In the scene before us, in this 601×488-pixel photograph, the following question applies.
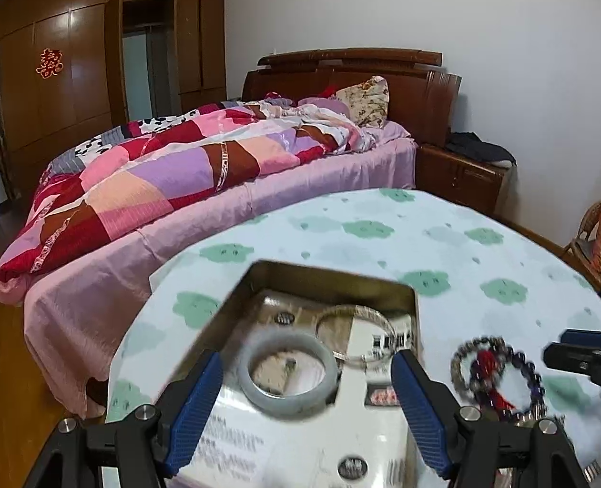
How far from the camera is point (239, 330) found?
247 mm

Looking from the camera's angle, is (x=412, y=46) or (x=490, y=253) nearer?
(x=490, y=253)

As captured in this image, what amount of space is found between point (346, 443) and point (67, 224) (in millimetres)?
836

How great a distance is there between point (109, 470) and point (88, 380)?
783 millimetres

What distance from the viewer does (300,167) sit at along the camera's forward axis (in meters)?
1.13

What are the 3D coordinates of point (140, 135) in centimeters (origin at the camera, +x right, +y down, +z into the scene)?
(-103.6, -73.6, 162.0)

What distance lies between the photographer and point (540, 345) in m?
0.21

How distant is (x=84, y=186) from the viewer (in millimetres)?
817

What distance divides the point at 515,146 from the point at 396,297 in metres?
1.81

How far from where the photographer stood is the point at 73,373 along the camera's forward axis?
59.6cm

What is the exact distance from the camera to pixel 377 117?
160.2cm

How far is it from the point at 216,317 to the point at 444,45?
2090mm

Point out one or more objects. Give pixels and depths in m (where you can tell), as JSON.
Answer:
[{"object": "thin shiny silver metal bangle", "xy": [358, 332]}, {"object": "open rectangular tin box", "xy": [335, 282], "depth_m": 0.261}]

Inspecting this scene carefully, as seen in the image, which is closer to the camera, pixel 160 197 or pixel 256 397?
pixel 256 397

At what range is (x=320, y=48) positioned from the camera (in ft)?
6.93

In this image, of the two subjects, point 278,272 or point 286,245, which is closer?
point 278,272

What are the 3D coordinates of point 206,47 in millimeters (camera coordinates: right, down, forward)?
(-1095, -2347, 2765)

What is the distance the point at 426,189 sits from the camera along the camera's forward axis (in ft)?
5.27
